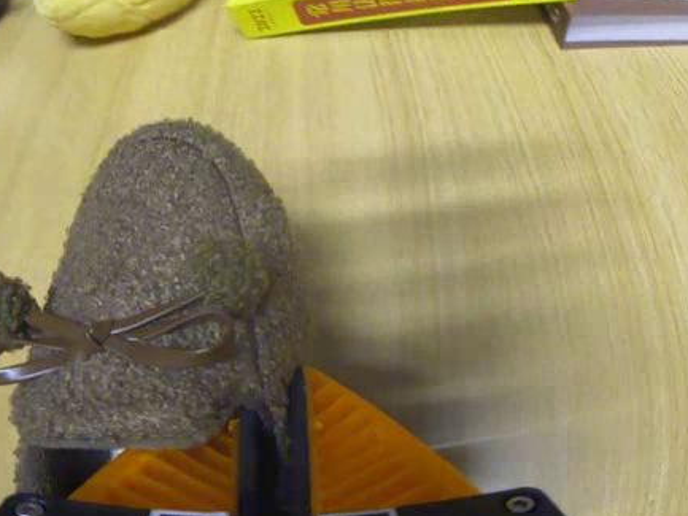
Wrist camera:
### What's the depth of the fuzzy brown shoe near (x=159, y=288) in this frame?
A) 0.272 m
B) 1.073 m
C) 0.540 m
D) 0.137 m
D

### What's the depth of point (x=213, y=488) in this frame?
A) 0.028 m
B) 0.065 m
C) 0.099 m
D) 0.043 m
C

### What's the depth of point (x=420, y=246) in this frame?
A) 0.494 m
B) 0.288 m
B

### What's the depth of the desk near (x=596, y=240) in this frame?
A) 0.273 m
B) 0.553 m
A

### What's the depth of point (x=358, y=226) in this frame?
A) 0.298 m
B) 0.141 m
A

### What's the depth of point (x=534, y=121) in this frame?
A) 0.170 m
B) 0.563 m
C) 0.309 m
C

